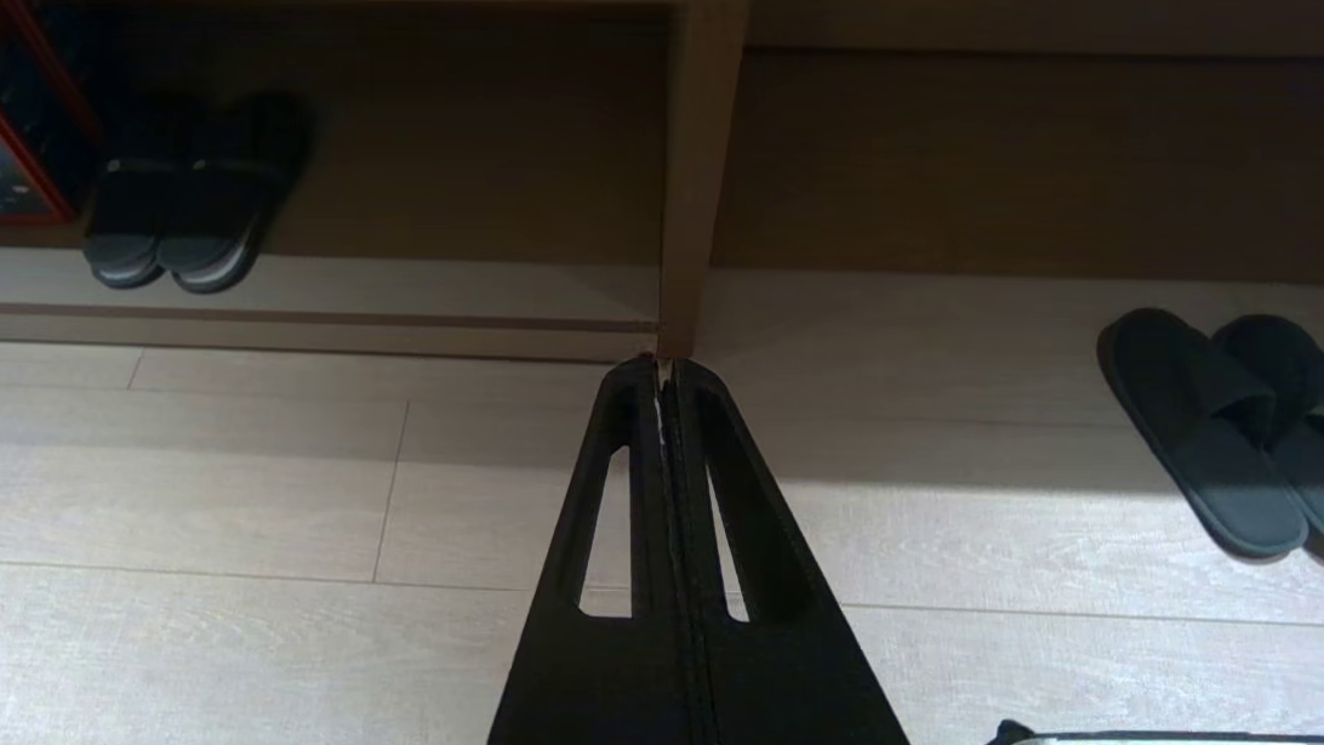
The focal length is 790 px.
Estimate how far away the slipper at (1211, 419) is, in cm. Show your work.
Actual span ~ 26.7 cm
Edges: (1135, 311), (1299, 545)
Apparent span = sqrt((1299 - 1135)**2 + (545 - 311)**2) = 286 px
Distance = focal length * actual span / apparent span = 790 * 26.7 / 286 = 73.8 cm
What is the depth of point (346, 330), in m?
0.808
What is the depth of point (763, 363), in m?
0.836
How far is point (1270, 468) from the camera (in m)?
0.742
